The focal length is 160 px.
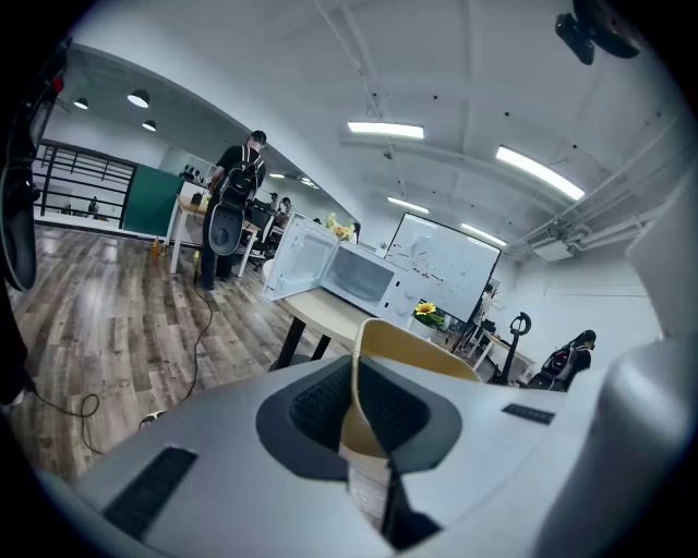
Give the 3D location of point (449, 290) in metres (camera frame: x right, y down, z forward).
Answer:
(1.075, 0.123, 1.628)

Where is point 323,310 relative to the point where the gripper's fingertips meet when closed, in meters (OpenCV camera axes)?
(-0.104, 0.055, 0.455)

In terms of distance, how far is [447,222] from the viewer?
4551 mm

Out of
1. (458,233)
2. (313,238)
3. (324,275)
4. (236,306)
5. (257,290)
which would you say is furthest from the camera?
(257,290)

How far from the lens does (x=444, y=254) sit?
1691 mm

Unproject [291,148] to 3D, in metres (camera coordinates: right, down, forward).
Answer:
(-1.181, -2.620, 2.687)

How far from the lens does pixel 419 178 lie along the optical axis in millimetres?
3688

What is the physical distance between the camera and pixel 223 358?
86.5 cm

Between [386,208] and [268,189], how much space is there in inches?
162.18

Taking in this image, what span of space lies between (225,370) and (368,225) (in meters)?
5.328

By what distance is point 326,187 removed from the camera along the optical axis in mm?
4040

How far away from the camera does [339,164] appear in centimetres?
390.1

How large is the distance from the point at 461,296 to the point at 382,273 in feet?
4.519

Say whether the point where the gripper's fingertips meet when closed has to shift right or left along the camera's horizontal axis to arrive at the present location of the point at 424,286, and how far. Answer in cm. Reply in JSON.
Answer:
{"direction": "right", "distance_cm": 28.4}

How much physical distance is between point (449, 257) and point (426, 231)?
40.5 cm

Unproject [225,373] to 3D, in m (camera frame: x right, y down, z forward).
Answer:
(-0.762, 0.574, 0.776)

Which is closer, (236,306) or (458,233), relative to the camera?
(236,306)

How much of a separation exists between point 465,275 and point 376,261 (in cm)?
142.4

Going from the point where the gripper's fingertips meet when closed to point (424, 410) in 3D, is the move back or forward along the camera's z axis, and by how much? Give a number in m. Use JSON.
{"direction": "back", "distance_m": 0.055}

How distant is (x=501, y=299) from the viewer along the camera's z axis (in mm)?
3903

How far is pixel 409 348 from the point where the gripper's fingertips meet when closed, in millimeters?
75

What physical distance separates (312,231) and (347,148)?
178.74 inches

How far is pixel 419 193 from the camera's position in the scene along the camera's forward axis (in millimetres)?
4320

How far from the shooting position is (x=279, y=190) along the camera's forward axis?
16.248 ft

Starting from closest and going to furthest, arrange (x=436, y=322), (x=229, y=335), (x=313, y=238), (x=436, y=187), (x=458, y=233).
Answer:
(x=313, y=238) → (x=436, y=322) → (x=229, y=335) → (x=458, y=233) → (x=436, y=187)

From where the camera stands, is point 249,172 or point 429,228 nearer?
point 249,172

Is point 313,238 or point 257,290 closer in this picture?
point 313,238
